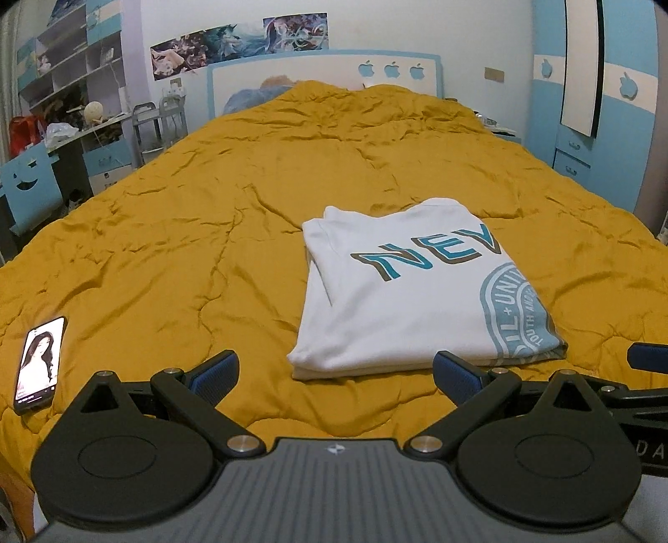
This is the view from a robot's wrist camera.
From the spot at pixel (254, 346), how far is the spot at pixel (553, 315) in m?
Answer:
approx 0.31 m
From the spot at pixel (216, 128), how far is the spot at pixel (99, 177) in m?
Answer:
approx 1.22 m
From the spot at pixel (418, 55), how far is the spot at pixel (508, 64) in m?
Answer:
approx 0.75 m
camera distance: the spot at pixel (418, 55) less than the spot at pixel (553, 315)? (yes/no)
Answer:
no
What distance is the spot at pixel (236, 87) from the camera at in m?
Answer:
1.72 m.
Give the depth of the spot at pixel (254, 346) relative to the camera. Measure in m.
Answer:
Around 0.27 m.
Quick one: the spot at pixel (216, 128) nearer the lens than the spot at pixel (508, 64)? (yes/no)
Answer:
yes
